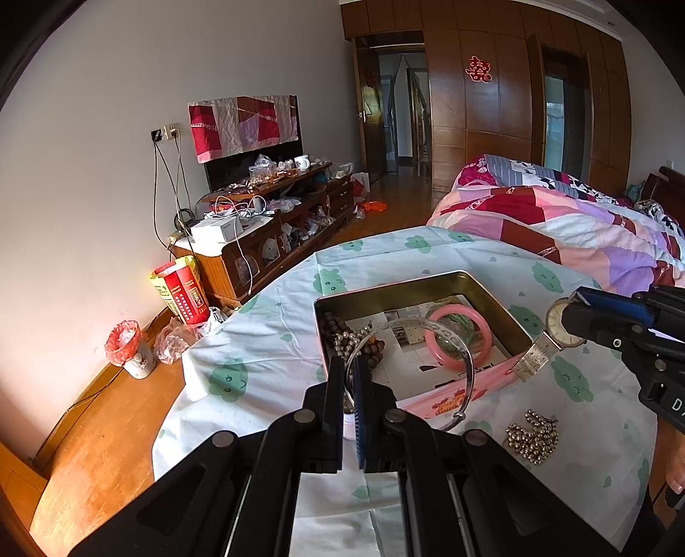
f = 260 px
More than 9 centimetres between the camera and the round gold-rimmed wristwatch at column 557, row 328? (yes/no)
yes
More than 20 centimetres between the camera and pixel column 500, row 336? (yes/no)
yes
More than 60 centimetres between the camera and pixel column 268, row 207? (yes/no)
yes
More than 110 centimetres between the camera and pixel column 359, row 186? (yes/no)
yes
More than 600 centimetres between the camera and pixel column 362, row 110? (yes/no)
no
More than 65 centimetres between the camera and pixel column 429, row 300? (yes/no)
no
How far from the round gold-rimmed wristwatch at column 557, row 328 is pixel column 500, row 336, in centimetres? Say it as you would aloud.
sixteen centimetres
